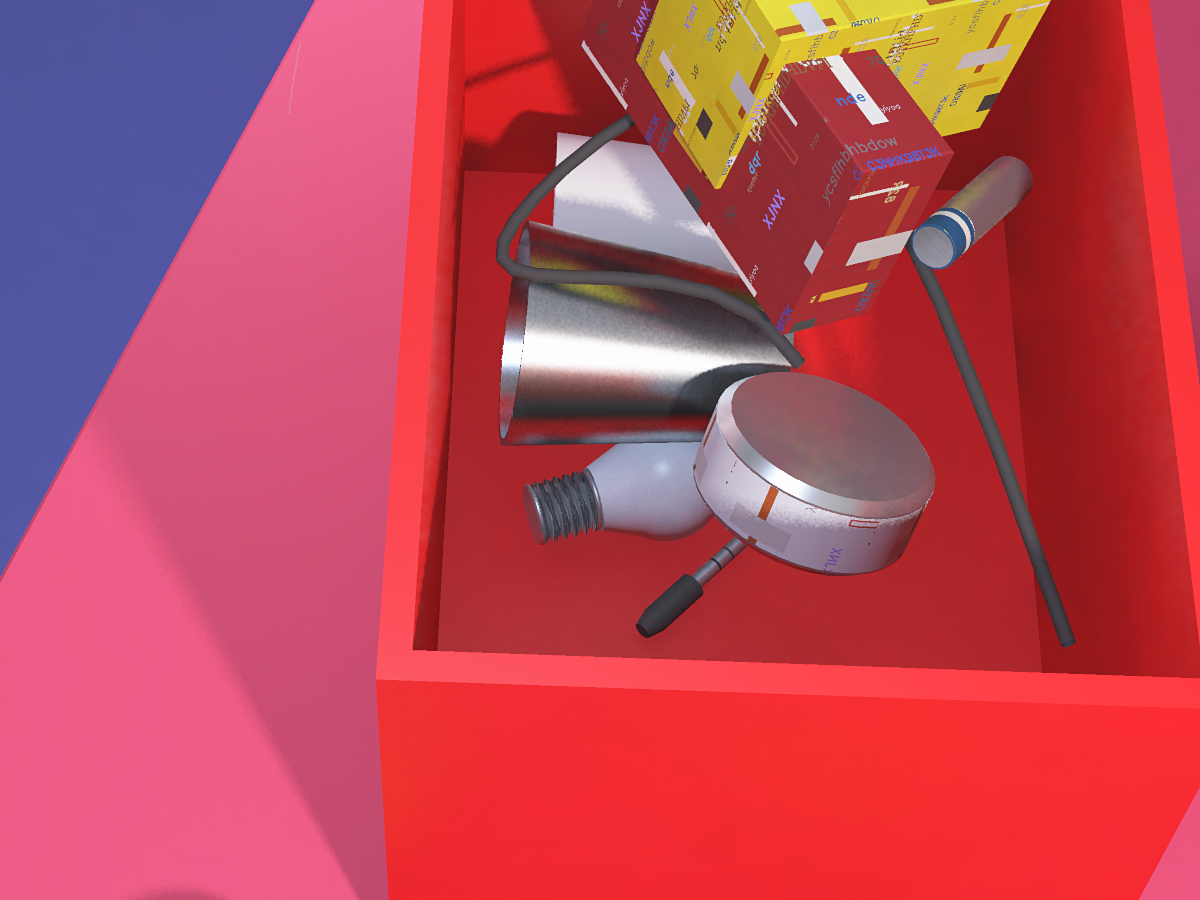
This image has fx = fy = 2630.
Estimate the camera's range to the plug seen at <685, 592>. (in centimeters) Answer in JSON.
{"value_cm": 104.2}
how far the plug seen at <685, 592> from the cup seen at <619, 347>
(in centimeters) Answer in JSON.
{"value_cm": 11.6}
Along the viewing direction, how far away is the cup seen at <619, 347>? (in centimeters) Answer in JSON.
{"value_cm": 98.1}
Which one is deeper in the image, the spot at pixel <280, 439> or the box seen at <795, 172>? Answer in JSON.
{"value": "spot at pixel <280, 439>"}
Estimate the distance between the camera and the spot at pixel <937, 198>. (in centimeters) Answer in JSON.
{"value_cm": 117.0}
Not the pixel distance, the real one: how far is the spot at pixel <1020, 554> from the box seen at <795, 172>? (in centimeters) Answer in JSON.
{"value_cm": 23.5}
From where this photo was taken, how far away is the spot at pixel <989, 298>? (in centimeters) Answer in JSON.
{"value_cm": 114.1}
